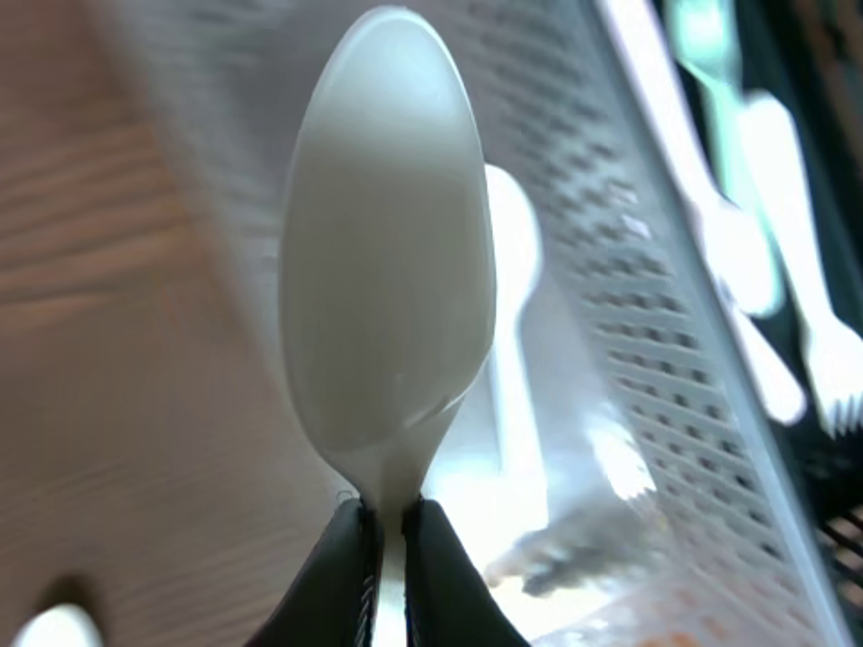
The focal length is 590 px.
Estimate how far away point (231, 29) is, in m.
0.251
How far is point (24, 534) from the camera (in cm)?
26.9
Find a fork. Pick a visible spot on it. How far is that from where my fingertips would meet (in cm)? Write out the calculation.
Where the fingertips would meet: at (376, 530), depth: about 9.5 cm
Fork: at (835, 351), depth: about 26.2 cm
Ahead = object depth - fingertip depth = 26.2 - 9.5 = 16.7 cm
Right of the fingertips: about 20.6 cm
Down from the fingertips: about -2.1 cm
Distance = sqrt(ahead^2 + right^2 + down^2) = sqrt(16.7^2 + 20.6^2 + (-2.1)^2) = 26.6 cm
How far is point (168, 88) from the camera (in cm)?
25.4
